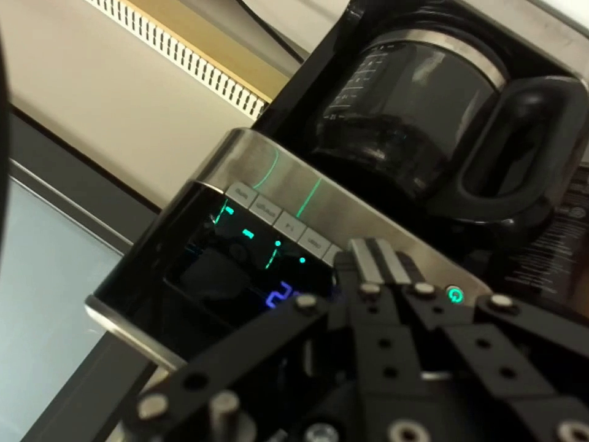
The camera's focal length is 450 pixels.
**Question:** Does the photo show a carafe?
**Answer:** Yes

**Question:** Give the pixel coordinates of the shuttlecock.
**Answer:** Not in frame

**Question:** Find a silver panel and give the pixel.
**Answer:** (288, 171)

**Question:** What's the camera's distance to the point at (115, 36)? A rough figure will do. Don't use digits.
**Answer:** Seventy-one centimetres

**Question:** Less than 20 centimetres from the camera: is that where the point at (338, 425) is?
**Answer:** Yes

